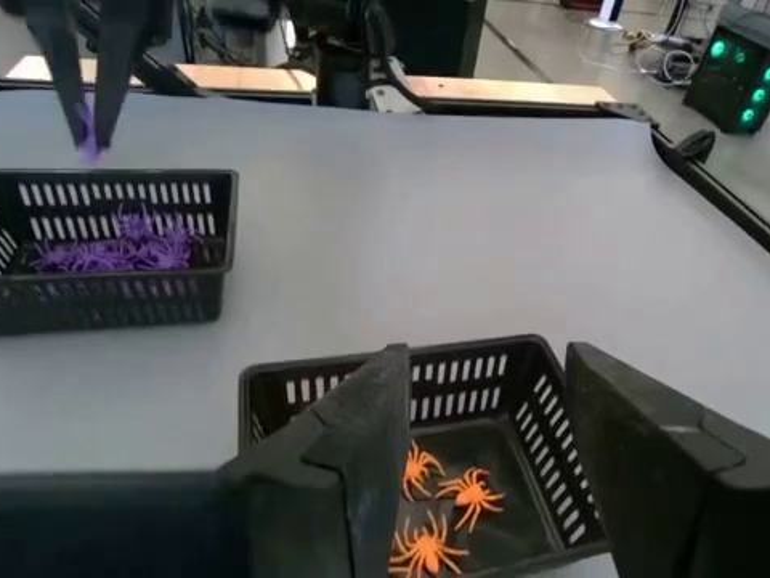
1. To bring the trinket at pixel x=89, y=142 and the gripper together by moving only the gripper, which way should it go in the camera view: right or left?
Left
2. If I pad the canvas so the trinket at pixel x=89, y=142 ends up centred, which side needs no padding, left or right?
Right
